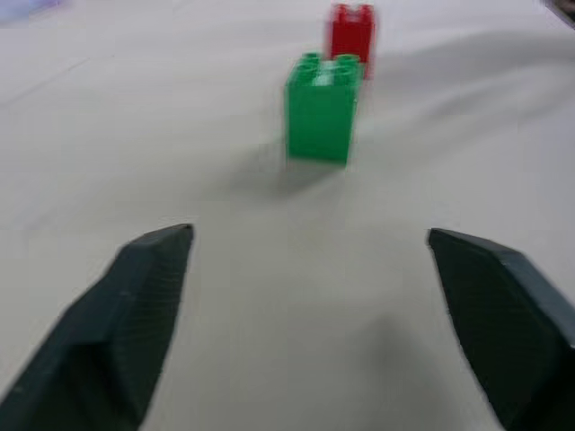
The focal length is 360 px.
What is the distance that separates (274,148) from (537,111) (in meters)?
0.156

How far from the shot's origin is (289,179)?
161 mm

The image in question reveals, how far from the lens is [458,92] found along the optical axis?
0.750ft

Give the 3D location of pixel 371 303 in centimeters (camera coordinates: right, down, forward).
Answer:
(2.5, 2.5, 10.3)

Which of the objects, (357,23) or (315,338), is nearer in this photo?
(315,338)

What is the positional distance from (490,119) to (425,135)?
4.5 centimetres

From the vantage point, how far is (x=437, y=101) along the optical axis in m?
0.219

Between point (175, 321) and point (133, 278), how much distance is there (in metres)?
0.020

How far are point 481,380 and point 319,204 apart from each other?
89 millimetres

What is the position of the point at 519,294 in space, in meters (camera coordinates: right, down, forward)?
(0.043, 0.014, 0.064)

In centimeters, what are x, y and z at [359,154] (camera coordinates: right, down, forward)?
(3.6, -3.1, 17.4)

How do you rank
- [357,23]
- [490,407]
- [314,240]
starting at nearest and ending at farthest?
[490,407] → [314,240] → [357,23]

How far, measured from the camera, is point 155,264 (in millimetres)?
73

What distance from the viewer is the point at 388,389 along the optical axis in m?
0.080

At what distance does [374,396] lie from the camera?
0.080 m

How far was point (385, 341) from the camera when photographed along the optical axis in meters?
0.093

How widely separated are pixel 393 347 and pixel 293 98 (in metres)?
0.113

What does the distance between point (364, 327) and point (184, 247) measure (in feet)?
0.175

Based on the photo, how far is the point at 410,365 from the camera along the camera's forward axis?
0.084m

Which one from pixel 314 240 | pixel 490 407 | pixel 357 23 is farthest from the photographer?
pixel 357 23

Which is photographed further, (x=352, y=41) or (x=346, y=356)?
(x=352, y=41)

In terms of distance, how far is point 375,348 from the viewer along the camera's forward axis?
92mm

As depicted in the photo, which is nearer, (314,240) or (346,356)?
(346,356)
